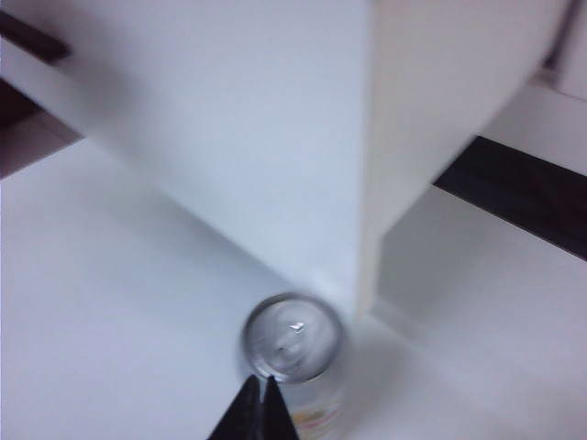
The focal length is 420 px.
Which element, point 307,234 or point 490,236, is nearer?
point 307,234

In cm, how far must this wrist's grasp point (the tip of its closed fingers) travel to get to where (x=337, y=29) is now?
9.6

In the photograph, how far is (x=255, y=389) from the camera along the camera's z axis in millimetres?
87

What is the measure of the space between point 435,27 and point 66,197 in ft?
1.492

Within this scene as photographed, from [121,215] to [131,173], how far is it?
2.79 inches

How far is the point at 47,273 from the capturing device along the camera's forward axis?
15.89 inches

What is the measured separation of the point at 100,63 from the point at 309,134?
0.543ft

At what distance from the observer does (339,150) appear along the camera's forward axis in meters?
0.151

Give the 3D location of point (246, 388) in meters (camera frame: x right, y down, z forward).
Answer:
(-0.011, 0.036, 0.088)

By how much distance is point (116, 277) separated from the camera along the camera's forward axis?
398mm

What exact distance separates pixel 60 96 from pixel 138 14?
0.198 metres

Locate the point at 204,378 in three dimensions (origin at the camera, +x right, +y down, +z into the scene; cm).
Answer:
(-7.4, 12.4, 32.7)

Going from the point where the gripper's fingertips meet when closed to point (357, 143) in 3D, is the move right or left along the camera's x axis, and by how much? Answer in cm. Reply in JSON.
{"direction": "right", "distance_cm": 2.9}

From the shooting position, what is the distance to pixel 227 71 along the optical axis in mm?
169

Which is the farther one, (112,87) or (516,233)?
(516,233)

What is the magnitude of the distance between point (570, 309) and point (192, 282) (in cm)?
33.1

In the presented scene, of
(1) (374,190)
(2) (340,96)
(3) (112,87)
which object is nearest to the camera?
(2) (340,96)

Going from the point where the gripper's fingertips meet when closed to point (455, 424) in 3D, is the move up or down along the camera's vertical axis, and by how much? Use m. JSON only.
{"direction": "down", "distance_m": 0.108}

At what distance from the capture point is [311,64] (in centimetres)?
13.5

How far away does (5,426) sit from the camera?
0.307 m

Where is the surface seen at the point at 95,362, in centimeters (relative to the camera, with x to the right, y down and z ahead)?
(-16.4, 11.7, 34.0)

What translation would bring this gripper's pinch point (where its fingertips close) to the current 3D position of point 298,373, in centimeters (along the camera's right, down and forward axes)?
(0.9, 3.9, 11.1)

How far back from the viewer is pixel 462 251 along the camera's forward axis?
0.401 metres

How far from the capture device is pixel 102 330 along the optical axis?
0.359 m

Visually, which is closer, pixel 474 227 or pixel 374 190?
pixel 374 190

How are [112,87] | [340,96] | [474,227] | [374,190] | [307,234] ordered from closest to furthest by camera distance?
[340,96], [374,190], [307,234], [112,87], [474,227]

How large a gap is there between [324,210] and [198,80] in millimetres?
81
